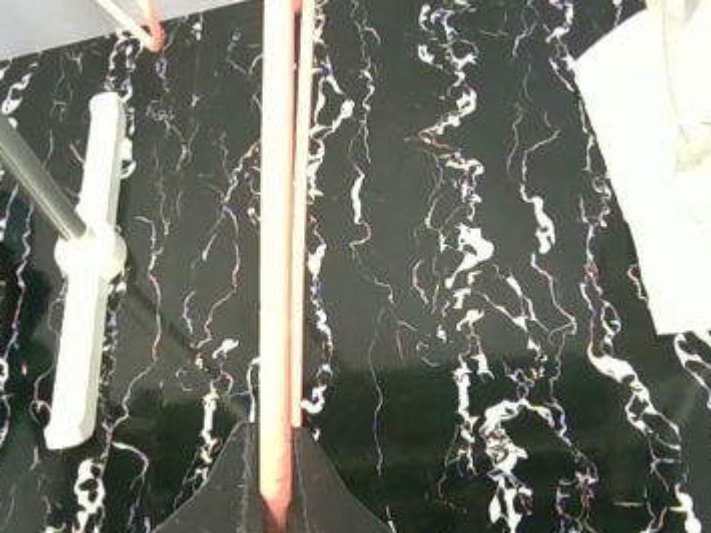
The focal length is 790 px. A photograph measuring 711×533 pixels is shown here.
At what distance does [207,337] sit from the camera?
623mm

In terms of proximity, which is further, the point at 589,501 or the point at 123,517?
the point at 123,517

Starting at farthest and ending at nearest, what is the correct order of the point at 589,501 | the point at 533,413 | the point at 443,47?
the point at 443,47, the point at 533,413, the point at 589,501

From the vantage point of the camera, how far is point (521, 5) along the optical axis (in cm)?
75.2

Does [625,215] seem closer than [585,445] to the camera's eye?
No

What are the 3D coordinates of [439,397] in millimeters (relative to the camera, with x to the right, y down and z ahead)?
(59, 93, 555)

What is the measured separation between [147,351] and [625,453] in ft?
1.204

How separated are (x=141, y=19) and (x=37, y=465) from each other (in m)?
0.502

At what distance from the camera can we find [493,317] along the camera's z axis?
58.2cm

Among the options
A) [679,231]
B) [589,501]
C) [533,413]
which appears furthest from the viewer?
[679,231]

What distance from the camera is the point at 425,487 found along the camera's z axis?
522mm

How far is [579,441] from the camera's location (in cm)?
51.9

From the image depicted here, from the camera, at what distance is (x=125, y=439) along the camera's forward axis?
0.586 metres

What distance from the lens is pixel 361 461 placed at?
1.774ft

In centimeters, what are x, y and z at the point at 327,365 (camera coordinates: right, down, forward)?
(-2.2, 7.5, 58.8)

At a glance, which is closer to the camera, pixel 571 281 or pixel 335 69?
pixel 571 281

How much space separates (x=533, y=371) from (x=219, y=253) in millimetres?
279

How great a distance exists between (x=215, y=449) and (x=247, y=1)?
0.499 meters

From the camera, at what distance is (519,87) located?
698 mm

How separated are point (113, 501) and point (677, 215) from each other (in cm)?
46.1

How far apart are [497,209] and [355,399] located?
0.190m

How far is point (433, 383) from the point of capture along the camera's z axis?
0.562m

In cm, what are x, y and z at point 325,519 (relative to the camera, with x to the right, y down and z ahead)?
(-0.4, 3.0, 9.2)
